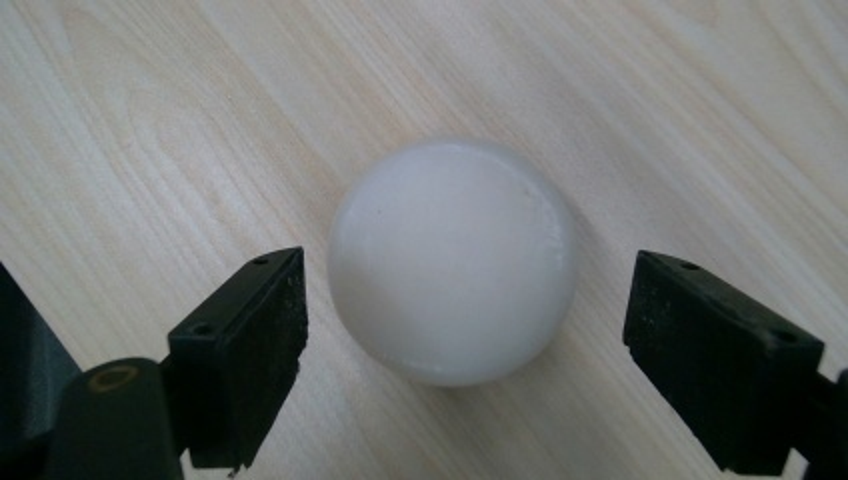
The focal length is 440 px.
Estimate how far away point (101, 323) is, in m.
0.145
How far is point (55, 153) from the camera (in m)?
0.148
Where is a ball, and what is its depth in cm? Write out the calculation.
Pixel: (451, 263)
Edge pixels: (329, 263), (577, 263)
Span in pixels = 577 − 329 = 248 px
Real span ≈ 6.3 cm
Distance = focal length × real span / span in pixels = 440 × 6.3 / 248 = 11.2 cm
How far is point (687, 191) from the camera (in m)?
0.142
